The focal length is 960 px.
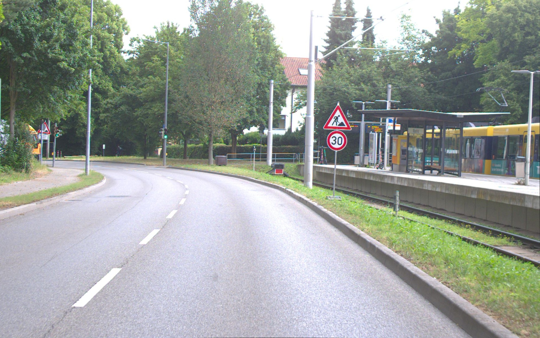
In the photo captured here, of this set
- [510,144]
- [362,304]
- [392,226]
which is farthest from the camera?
[510,144]

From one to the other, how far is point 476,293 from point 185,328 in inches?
110

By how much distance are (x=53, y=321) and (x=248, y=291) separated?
244 cm

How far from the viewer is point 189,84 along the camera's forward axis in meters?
72.6

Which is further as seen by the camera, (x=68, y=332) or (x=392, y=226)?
(x=392, y=226)

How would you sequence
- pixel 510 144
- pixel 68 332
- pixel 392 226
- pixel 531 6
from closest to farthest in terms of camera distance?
pixel 68 332, pixel 392 226, pixel 510 144, pixel 531 6

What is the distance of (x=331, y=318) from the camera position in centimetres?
879

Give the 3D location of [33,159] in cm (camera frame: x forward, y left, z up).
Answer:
(4256, 1039, 25)

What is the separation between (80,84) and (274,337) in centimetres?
3695

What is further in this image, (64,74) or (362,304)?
(64,74)

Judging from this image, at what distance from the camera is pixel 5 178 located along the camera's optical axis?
34.8 metres

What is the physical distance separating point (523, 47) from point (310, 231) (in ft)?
169

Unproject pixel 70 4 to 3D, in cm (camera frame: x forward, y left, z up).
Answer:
(4203, 861, 695)

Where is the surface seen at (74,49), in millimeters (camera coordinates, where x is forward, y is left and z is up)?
(42688, 8570, 5102)

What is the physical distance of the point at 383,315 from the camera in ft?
28.9

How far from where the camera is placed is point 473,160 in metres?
52.5

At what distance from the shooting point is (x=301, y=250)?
47.6ft

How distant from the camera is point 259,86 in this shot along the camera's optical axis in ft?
235

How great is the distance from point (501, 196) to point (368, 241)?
43.5ft

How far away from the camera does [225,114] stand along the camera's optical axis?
72.9 meters

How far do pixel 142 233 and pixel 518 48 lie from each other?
179 feet

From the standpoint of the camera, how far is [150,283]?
35.6ft

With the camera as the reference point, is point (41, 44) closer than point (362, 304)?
No
